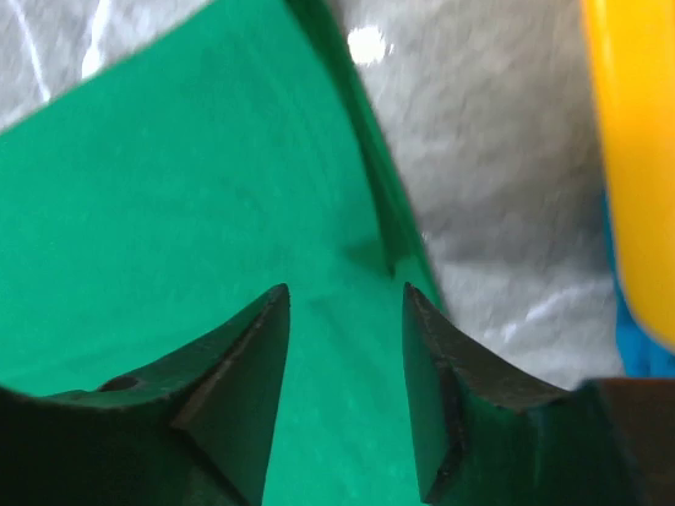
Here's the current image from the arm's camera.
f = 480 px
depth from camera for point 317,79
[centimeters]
14.8 centimeters
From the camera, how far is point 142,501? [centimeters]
6.2 centimeters
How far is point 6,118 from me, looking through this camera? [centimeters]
20.3 centimeters
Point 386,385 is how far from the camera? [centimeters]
19.4 centimeters
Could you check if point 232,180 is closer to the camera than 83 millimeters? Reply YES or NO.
NO
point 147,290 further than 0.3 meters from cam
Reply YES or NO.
NO
